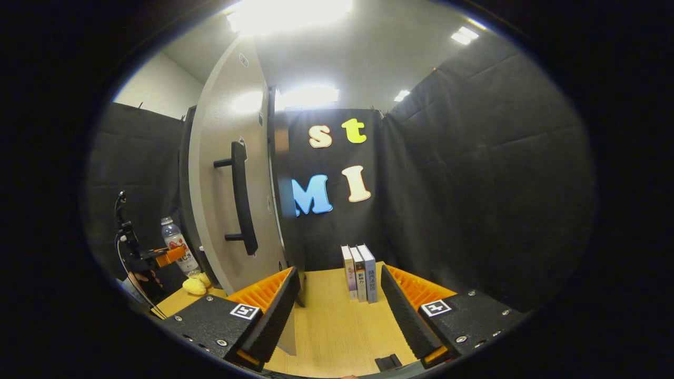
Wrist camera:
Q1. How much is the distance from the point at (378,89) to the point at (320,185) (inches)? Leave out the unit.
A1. 98.7

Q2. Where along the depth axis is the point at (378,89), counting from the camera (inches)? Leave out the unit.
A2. 93.4

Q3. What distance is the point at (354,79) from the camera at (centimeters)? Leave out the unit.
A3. 212.4

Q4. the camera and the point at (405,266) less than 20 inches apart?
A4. no

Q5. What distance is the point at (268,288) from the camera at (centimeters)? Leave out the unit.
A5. 9.9

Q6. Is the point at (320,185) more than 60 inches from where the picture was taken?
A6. no

